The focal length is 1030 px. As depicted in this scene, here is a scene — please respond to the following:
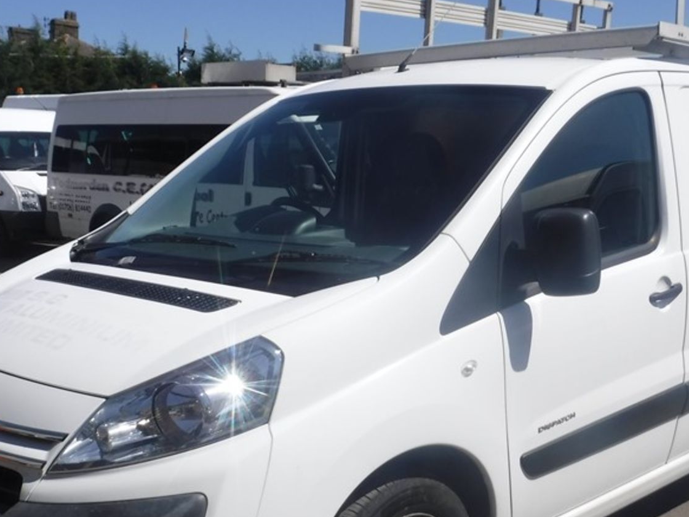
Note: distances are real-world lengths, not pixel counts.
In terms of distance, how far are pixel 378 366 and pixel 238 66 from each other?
22.7ft

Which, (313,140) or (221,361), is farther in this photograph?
(313,140)

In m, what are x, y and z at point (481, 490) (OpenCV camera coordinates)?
(0.44, 0.74, 3.24)

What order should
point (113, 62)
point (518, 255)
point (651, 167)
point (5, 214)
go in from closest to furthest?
point (518, 255)
point (651, 167)
point (5, 214)
point (113, 62)

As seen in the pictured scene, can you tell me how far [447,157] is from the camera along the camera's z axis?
3559 mm

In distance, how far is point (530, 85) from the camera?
11.9 ft

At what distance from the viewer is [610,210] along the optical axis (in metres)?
3.78

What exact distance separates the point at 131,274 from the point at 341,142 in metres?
1.06

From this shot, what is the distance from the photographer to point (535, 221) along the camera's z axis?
3.27 meters

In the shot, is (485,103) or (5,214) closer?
(485,103)

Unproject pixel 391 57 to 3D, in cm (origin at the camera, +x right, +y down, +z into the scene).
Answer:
(25, -104, 545)

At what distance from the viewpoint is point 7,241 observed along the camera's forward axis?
600 inches

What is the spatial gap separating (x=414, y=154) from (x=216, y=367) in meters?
1.32

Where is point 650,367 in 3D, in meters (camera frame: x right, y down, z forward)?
(1.14, 0.41, 3.80)

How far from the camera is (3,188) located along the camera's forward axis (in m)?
15.3

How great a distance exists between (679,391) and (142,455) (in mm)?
2267

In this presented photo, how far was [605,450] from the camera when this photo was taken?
3651 millimetres

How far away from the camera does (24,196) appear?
1503 centimetres

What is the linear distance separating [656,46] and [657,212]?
804 mm

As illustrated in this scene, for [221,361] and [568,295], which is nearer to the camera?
[221,361]

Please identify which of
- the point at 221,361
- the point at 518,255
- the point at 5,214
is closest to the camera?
the point at 221,361

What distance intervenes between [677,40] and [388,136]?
1.38m

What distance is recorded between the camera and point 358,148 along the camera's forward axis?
3969mm
